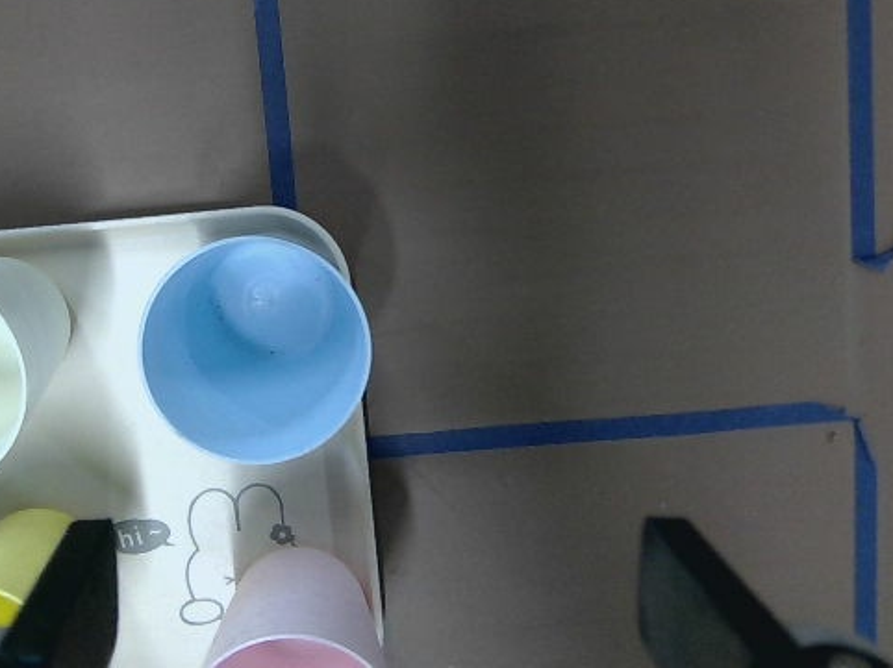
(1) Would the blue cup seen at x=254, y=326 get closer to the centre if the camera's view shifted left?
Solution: yes
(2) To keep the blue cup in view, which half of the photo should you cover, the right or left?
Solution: right
